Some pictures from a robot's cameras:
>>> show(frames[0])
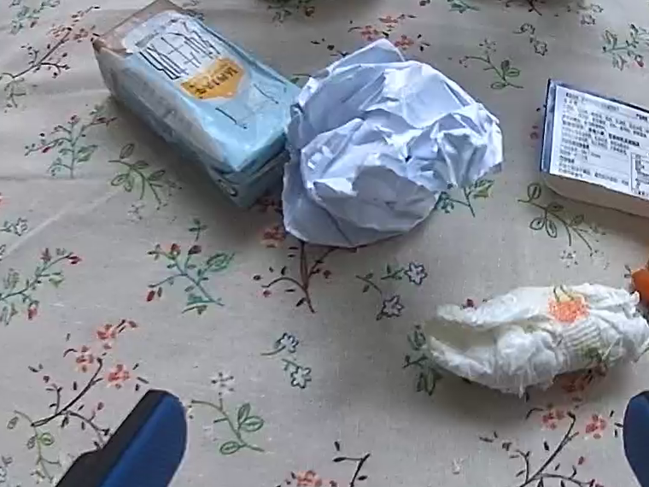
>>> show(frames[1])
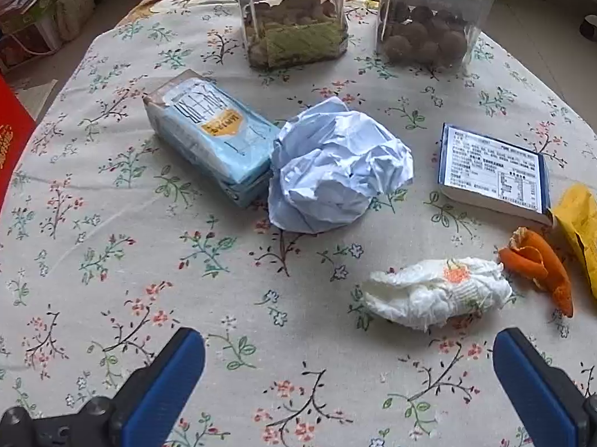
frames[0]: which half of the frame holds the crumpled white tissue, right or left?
right
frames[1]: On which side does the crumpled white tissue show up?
right
